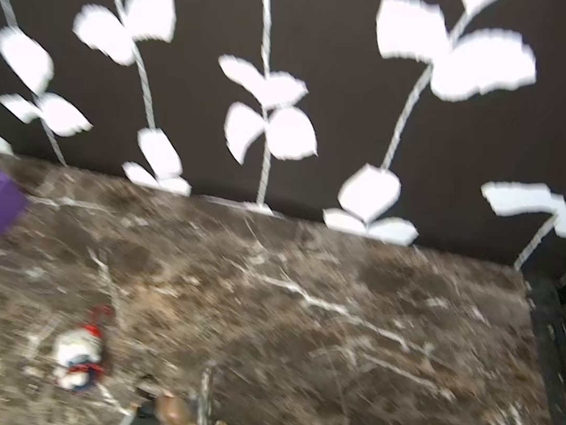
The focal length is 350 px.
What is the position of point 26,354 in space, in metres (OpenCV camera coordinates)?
(-0.344, 0.178, 0.397)

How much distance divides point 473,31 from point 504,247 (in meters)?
0.298

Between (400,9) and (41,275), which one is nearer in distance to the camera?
(400,9)

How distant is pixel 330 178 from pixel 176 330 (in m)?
0.312

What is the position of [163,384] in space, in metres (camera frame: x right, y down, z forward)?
(-0.148, 0.201, 0.406)

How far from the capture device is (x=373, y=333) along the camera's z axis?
500mm

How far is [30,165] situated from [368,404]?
722 mm

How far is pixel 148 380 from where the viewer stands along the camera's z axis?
0.405m

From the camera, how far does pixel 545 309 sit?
565 millimetres

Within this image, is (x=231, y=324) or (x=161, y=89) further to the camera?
(x=161, y=89)

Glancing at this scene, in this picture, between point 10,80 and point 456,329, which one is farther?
point 10,80

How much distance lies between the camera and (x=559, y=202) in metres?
0.537

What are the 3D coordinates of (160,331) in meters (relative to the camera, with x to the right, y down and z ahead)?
(-0.169, 0.153, 0.452)

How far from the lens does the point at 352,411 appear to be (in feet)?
1.397

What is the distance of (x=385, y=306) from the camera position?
1.746 feet

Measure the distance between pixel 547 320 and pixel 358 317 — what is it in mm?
243

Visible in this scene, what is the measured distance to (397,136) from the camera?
515 millimetres

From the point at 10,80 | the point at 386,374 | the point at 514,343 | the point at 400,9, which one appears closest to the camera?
the point at 400,9

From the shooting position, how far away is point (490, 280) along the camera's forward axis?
1.928 feet

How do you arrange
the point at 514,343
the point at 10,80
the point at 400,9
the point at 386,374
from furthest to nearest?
the point at 10,80
the point at 514,343
the point at 386,374
the point at 400,9

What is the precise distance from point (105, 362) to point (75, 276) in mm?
149

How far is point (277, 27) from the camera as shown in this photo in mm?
452

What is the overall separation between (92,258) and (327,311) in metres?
0.370
